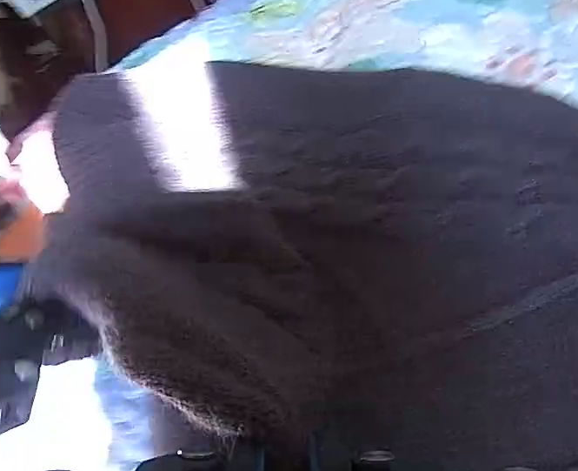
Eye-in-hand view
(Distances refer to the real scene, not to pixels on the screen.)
distance the spot at pixel (537, 333) to the spot at pixel (538, 113) - 13.2 cm
the spot at pixel (435, 264) depth - 24.8 cm
3D dist the spot at pixel (575, 272) to the spot at pixel (340, 219) - 10.5 cm
3D distance between the spot at pixel (435, 264) and the spot at pixel (160, 31) - 93.4 cm
the spot at pixel (575, 272)-to-spot at pixel (538, 113) depth gap - 7.5 cm
the spot at pixel (160, 31) camera range - 106.5 cm
the spot at pixel (456, 305) range from camera - 23.0 cm
